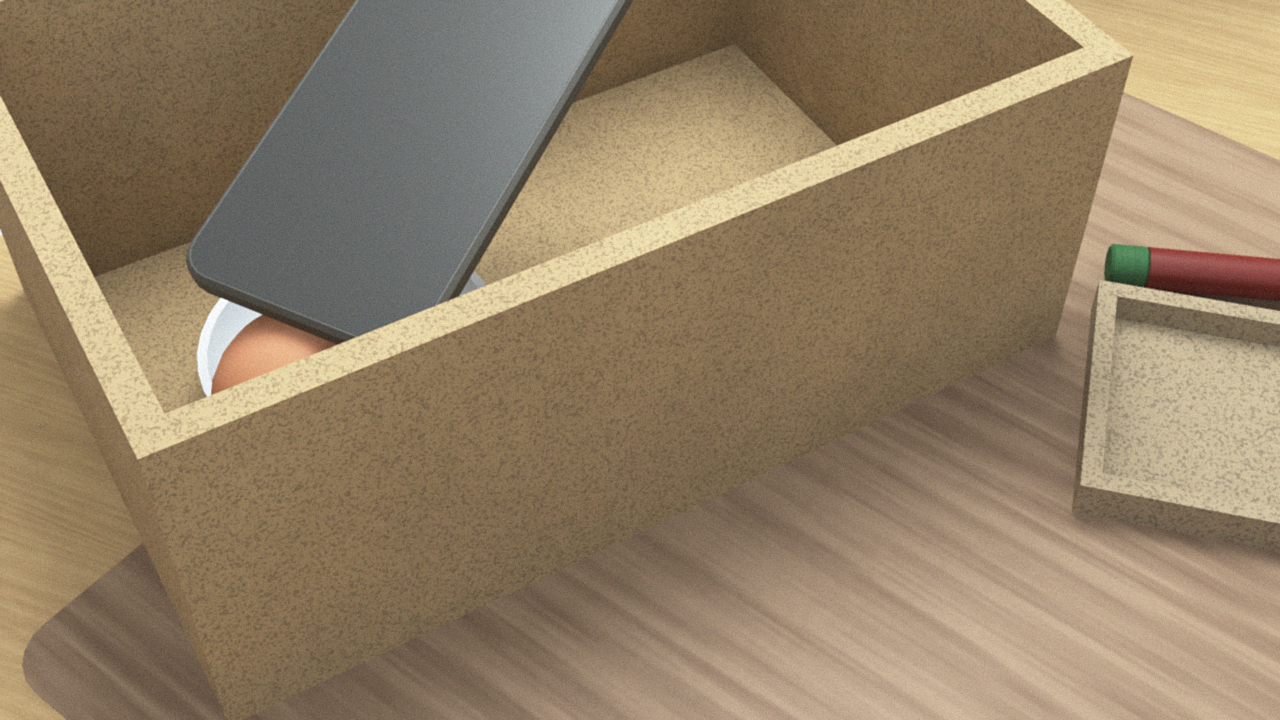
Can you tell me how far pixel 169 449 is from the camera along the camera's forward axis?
0.388 meters

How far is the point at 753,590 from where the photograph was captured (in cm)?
50.5

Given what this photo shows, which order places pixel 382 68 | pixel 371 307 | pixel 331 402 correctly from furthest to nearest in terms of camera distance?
pixel 382 68, pixel 371 307, pixel 331 402

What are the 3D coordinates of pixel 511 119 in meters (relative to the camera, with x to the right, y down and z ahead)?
(-0.037, -0.069, 0.480)

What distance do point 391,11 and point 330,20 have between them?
0.074 metres

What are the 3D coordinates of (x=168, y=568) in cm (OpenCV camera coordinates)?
(-12.5, 5.5, 44.5)

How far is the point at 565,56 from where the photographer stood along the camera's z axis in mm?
489

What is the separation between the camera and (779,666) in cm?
48.8

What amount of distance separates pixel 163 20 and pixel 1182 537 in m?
0.360

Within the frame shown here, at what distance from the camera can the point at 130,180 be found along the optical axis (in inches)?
22.44

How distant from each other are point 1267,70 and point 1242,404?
18.9 centimetres

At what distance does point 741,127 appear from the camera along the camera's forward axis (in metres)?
0.645

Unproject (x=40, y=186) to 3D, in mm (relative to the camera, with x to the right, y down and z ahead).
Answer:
(-160, -46, 447)

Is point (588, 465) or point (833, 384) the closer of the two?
point (588, 465)

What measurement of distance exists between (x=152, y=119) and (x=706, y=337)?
215 millimetres

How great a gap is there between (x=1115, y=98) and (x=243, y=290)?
0.260 m

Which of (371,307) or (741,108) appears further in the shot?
(741,108)

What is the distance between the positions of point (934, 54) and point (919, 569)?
0.173m

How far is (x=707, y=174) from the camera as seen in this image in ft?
2.057

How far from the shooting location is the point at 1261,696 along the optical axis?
48.2cm

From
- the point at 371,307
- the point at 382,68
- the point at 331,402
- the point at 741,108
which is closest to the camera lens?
the point at 331,402

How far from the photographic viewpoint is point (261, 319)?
470 millimetres

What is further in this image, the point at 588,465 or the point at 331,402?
the point at 588,465
